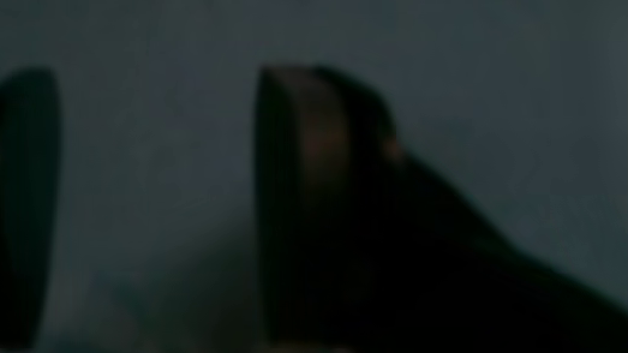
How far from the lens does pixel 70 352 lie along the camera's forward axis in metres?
0.161

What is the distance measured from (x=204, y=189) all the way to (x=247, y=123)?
0.021 metres

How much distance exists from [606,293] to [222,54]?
13.2 centimetres

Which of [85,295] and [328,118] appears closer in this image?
[328,118]

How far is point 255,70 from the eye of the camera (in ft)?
0.561

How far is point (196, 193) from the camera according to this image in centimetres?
16.8

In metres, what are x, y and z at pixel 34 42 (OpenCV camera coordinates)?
(-0.069, -0.033, 0.152)

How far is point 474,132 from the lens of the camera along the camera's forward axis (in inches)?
7.59

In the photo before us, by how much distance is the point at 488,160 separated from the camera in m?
0.195

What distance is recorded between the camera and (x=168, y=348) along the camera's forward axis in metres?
0.170

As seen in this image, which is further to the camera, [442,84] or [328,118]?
[442,84]

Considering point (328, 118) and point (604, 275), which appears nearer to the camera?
point (328, 118)

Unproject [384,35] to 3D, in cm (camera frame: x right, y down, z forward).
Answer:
(1.8, -3.8, 18.2)

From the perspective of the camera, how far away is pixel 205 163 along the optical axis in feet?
0.553

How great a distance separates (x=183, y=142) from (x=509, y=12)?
97mm

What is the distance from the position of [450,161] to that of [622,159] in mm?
53

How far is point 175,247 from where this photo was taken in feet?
0.551

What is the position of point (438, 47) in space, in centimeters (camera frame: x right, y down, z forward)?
(3.2, -3.5, 18.7)

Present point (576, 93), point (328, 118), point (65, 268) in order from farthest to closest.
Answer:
1. point (576, 93)
2. point (65, 268)
3. point (328, 118)

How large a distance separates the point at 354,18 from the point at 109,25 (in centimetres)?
6.5

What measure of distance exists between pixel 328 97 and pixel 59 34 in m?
0.096

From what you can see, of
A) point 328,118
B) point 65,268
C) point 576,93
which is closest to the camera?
point 328,118

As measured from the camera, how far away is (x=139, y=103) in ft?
0.530
